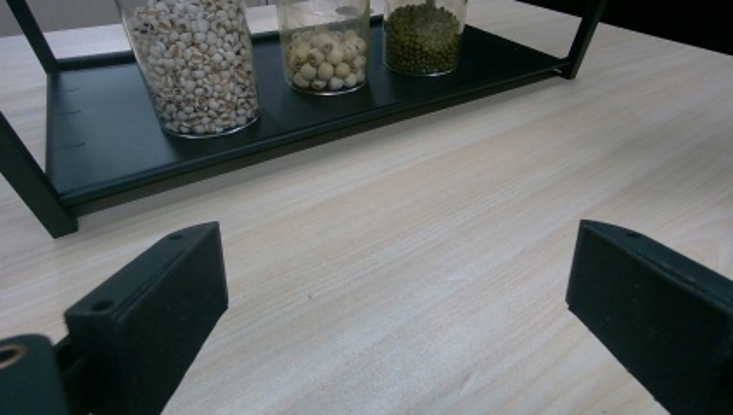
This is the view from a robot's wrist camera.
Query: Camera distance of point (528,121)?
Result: The camera sees point (528,121) at a depth of 274 millimeters.
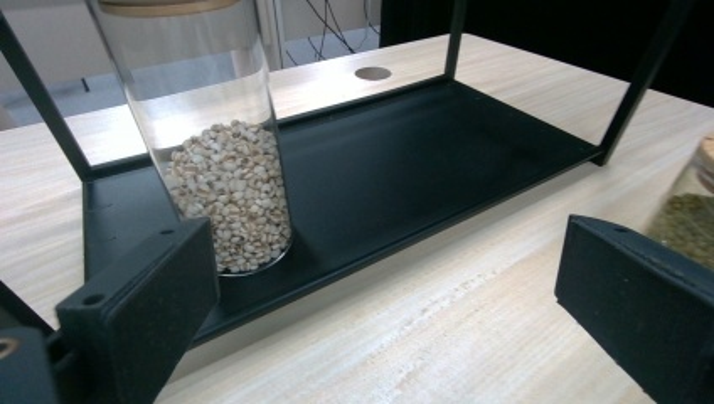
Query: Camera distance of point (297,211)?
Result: The camera sees point (297,211) at a depth of 256 millimeters.
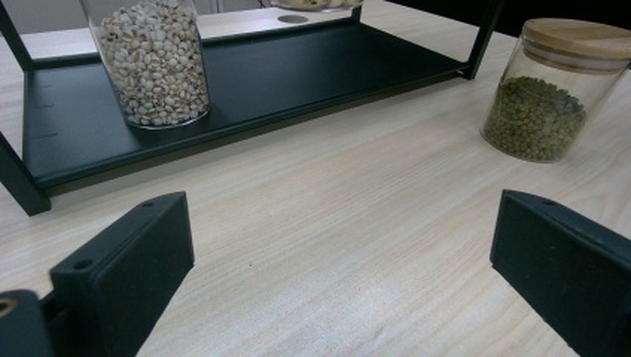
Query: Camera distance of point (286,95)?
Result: The camera sees point (286,95) at a depth of 272 millimeters.
